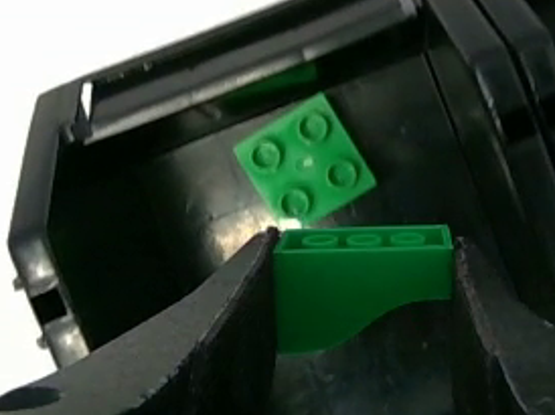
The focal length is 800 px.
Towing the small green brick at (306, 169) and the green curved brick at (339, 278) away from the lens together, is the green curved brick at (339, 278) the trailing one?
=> yes
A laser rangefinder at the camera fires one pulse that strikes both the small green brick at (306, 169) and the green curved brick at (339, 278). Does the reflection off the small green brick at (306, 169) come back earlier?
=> no
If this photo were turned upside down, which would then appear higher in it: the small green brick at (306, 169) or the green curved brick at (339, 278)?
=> the green curved brick
